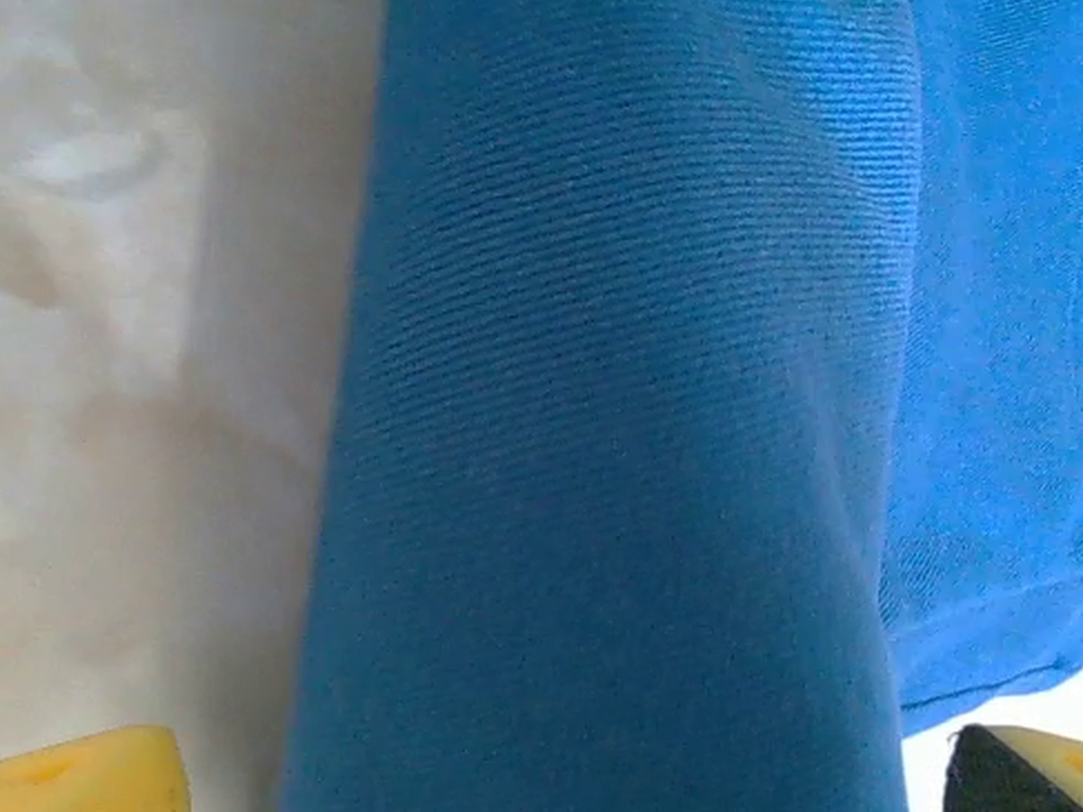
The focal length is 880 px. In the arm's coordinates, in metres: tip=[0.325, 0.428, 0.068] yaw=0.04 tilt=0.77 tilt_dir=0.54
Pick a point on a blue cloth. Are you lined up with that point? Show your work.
Blue cloth: pixel (599, 728)
Where the gripper would land if lowered vertically: (573, 769)
Gap right in the image ≈ 0.002 m
Gap up in the image ≈ 0.005 m
Image right, in the arm's axes = (cos(yaw), sin(yaw)) = (cos(0.04), sin(0.04)) = (0.999, 0.040)
Image up, in the arm's axes = (-sin(yaw), cos(yaw)) = (-0.040, 0.999)
Move = gap right × image right + gap up × image up = 0.002 × (0.999, 0.040) + 0.005 × (-0.040, 0.999) = (0.002, 0.005) m
Goal = tip + move = (0.325, 0.428) + (0.002, 0.005) = (0.327, 0.433) m
Length of the move = √(0.002² + 0.005²) = 0.005 m
Lined up (within 0.02 m)? 0.005 < 0.02, so yes
